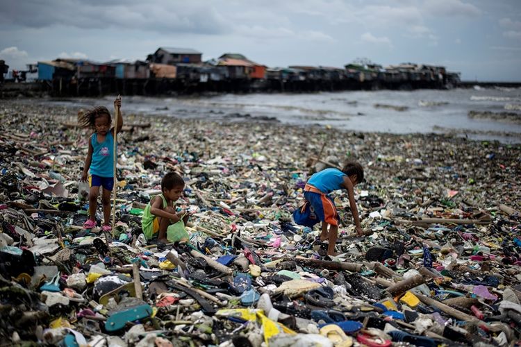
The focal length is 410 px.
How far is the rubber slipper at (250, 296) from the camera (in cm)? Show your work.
Edge pixels: (239, 297), (259, 297)
True size across the line of sight ≈ 16.2 cm
Apparent size = 259 − 239 = 20 px
Distance = focal length × true size / apparent size = 410 × 16.2 / 20 = 332.1 cm
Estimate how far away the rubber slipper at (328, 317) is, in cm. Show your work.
Edge pixels: (310, 316), (345, 316)
True size across the line of sight ≈ 26.7 cm
Apparent size = 345 − 310 = 35 px
Distance = focal length × true size / apparent size = 410 × 26.7 / 35 = 312.8 cm
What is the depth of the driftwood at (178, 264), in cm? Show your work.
Edge pixels: (168, 252), (186, 274)
True size across the line of sight ≈ 27.9 cm
Apparent size = √((186 − 168)² + (274 − 252)²) = 28 px
Distance = focal length × true size / apparent size = 410 × 27.9 / 28 = 408.5 cm
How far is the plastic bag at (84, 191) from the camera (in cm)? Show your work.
Edge pixels: (84, 181), (83, 200)
True size across the line of sight ≈ 26.7 cm
Apparent size = √((84 − 83)² + (200 − 181)²) = 19 px
Distance = focal length × true size / apparent size = 410 × 26.7 / 19 = 576.2 cm
